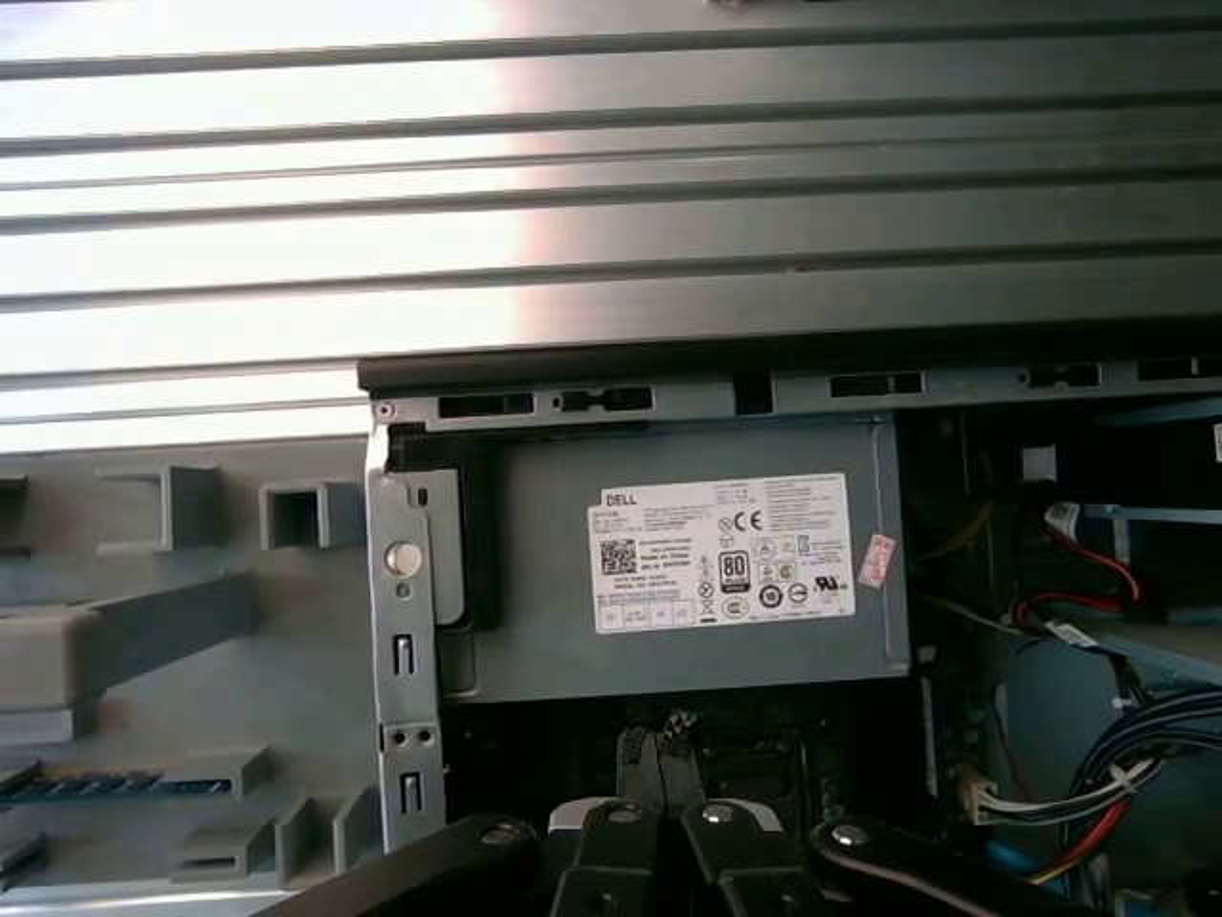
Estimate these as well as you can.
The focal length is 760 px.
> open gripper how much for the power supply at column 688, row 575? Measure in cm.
8.2 cm
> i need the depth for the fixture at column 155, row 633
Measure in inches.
11.2 in
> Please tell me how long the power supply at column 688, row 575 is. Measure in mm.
153 mm
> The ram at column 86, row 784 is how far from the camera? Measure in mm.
358 mm
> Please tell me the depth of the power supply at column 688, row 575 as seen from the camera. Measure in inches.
8.8 in
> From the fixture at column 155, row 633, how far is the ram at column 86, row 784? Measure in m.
0.139 m
